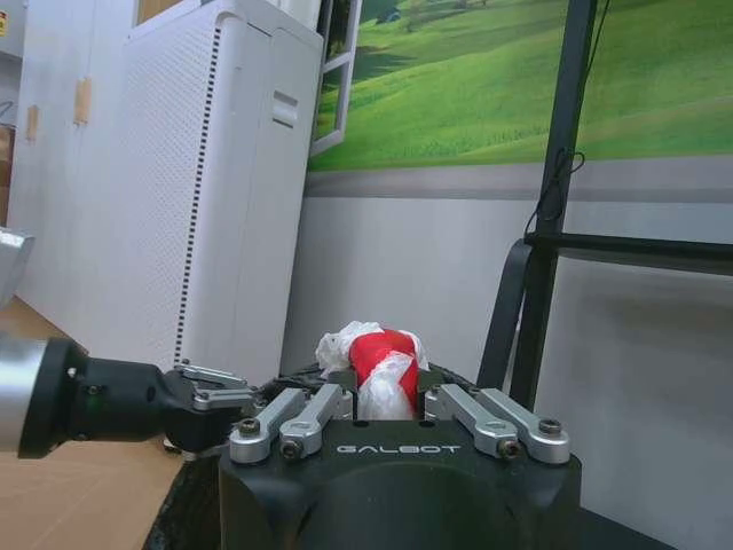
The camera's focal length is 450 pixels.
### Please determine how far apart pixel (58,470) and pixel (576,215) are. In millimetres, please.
~1193 millimetres.

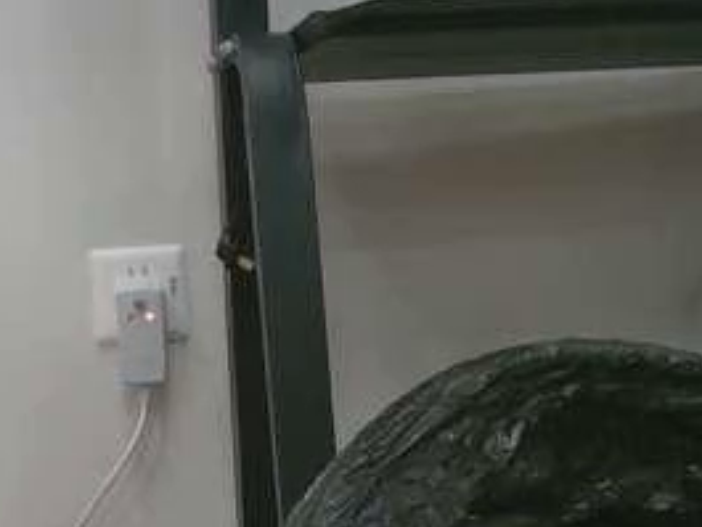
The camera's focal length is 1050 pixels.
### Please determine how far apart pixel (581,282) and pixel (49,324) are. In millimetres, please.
~507 millimetres.

